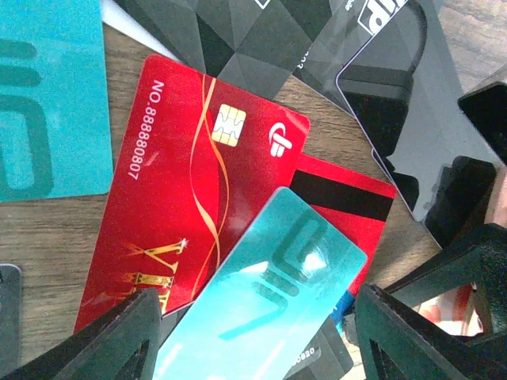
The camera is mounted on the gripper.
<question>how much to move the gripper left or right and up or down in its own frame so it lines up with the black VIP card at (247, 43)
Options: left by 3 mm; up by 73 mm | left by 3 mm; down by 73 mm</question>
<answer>left by 3 mm; up by 73 mm</answer>
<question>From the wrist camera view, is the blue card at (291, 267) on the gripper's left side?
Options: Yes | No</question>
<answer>No</answer>
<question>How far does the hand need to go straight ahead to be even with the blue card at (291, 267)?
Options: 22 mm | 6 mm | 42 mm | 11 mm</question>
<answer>22 mm</answer>
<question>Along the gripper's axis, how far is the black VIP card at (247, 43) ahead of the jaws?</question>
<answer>29 mm</answer>
